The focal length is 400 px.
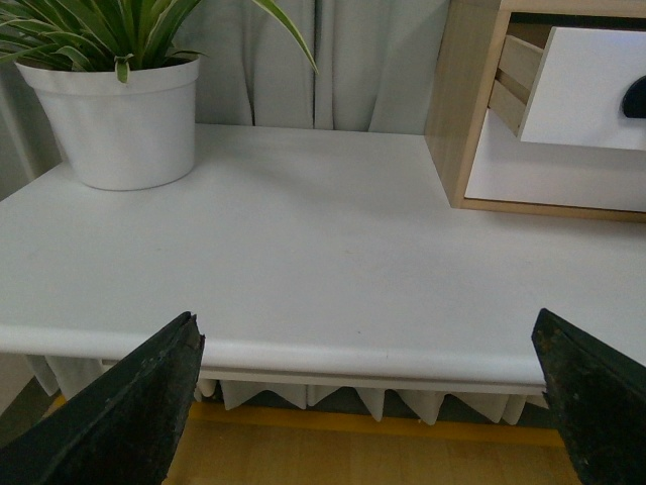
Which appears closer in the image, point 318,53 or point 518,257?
point 518,257

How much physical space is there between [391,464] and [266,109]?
2.841ft

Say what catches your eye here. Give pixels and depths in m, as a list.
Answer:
- white table [304, 232]: 0.412 m
- potted plant [116, 121]: 0.417 m
- wooden box [459, 101]: 0.459 m

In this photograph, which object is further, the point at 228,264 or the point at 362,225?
the point at 362,225

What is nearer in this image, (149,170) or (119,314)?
(119,314)

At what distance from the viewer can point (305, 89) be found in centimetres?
64.6

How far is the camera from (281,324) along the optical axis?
0.30 metres

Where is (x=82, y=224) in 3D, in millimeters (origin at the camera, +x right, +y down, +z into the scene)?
(-248, -24, 412)

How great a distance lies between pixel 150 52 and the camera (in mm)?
418

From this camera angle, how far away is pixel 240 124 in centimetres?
69.6

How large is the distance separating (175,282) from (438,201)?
0.31 meters

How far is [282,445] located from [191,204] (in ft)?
2.63

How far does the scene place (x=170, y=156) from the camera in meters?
0.48

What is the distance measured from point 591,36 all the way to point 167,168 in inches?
16.86

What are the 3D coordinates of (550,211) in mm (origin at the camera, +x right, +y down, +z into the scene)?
(256, -41, 449)

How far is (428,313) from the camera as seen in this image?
1.030 ft

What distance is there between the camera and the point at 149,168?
466 millimetres

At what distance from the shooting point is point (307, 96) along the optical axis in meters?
0.65
